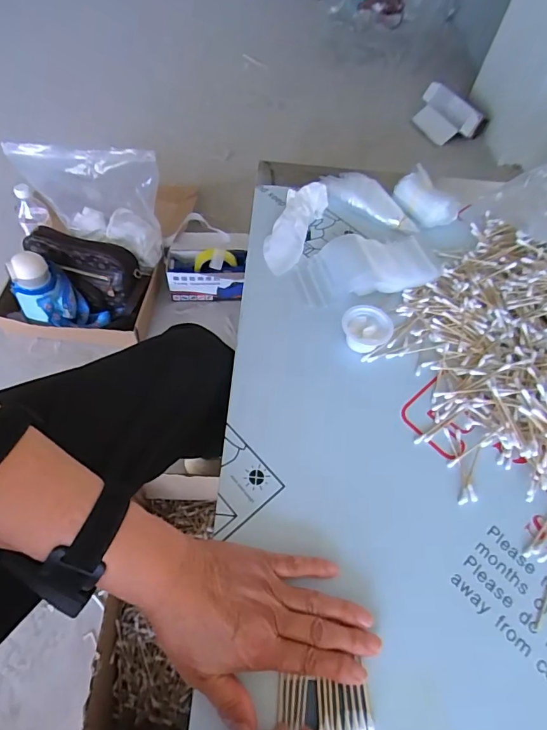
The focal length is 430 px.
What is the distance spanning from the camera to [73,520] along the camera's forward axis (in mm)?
267

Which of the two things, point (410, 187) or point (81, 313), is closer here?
point (410, 187)

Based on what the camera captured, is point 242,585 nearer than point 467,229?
Yes

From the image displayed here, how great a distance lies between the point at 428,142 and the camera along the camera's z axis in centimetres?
158.2

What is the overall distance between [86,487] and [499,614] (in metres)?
0.334

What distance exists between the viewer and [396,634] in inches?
13.08

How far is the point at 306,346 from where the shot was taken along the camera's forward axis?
0.478 meters

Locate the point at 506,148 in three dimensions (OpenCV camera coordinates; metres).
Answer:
(0.790, -0.734, 1.446)

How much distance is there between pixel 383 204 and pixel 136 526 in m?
0.505

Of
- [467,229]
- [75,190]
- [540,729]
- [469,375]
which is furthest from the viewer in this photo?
[75,190]

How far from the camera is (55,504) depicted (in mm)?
265

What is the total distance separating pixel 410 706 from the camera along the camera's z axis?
12.16 inches

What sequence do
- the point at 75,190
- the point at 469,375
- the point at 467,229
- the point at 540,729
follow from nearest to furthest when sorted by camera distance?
the point at 540,729 < the point at 469,375 < the point at 467,229 < the point at 75,190

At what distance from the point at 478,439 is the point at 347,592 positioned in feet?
0.630

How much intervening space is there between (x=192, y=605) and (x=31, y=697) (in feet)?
1.918

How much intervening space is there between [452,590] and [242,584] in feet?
0.577

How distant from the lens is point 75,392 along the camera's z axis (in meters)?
0.407

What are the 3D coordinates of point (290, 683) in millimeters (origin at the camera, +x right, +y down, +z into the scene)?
(12, 233, 312)

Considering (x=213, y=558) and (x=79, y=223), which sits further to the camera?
(x=79, y=223)

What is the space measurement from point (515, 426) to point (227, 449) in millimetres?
280

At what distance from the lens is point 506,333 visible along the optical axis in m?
0.472

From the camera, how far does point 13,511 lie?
0.253 metres

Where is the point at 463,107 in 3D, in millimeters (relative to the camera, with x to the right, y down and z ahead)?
(673, -912, 1512)
